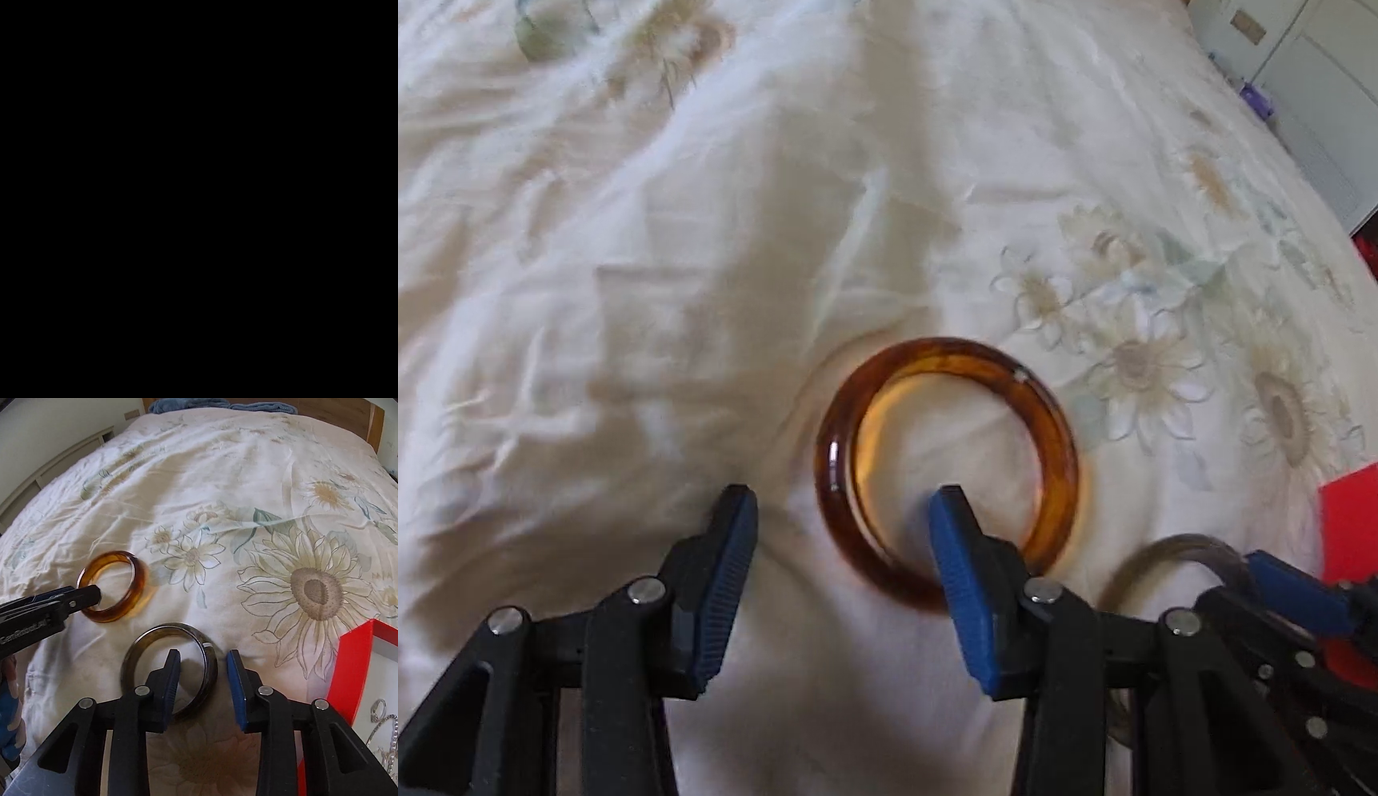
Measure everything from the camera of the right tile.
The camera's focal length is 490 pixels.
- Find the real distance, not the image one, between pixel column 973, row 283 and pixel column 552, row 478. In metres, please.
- 0.133 m
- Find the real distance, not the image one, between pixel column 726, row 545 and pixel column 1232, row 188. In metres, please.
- 0.425 m
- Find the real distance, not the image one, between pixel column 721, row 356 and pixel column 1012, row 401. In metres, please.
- 0.082 m
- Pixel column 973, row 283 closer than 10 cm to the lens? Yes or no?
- No
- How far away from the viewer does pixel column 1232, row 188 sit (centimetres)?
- 29.9 cm
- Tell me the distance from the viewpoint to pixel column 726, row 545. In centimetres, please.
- 8.7 cm
